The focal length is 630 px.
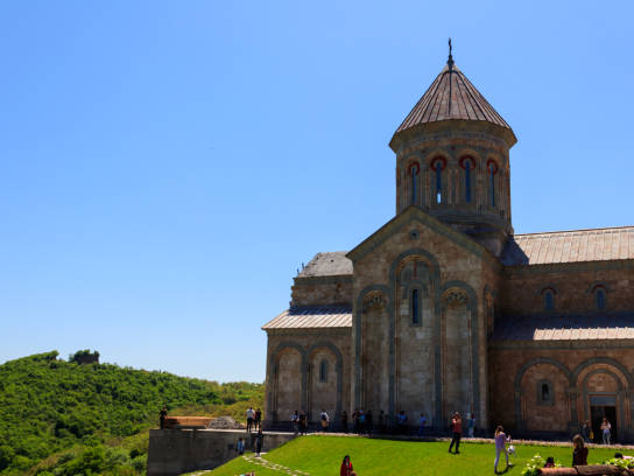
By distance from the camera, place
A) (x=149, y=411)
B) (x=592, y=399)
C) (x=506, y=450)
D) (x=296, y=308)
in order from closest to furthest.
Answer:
(x=506, y=450) < (x=592, y=399) < (x=296, y=308) < (x=149, y=411)

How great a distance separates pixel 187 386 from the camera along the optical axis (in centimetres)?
7475

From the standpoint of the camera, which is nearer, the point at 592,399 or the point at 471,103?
the point at 592,399

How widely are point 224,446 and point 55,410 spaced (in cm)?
4067

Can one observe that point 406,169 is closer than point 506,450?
No

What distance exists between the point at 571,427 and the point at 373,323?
31.0 feet

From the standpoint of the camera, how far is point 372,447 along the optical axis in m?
23.3

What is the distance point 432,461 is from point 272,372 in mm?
14716

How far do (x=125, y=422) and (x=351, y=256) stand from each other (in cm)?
4102

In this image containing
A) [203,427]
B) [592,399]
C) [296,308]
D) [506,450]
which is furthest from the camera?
[296,308]

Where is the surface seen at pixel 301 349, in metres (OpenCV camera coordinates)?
(-0.83, 5.89, 33.38)

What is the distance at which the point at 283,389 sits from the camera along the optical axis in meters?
33.4

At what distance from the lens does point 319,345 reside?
108 feet

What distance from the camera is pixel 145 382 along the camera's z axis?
72763 millimetres

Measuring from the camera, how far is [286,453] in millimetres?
24583

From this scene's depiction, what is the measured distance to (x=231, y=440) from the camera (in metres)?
28.5

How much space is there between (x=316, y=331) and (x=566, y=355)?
12.5 m

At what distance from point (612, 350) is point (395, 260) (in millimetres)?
9821

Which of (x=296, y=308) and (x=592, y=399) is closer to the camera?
(x=592, y=399)

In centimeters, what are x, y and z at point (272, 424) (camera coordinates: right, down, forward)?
(-235, 976, 3310)

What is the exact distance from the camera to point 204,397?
70611 millimetres

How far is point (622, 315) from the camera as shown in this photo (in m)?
28.0

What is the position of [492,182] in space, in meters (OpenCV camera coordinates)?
(9.40, -2.97, 33.75)
